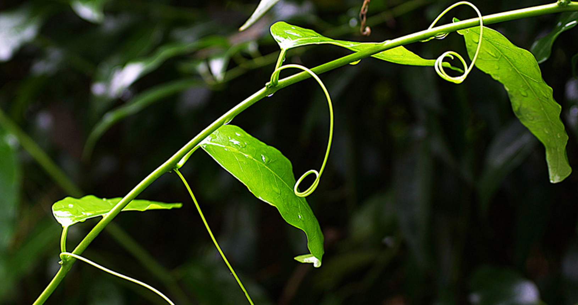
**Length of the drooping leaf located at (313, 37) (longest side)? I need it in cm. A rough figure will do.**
8 centimeters

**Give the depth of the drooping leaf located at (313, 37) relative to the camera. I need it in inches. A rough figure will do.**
11 inches

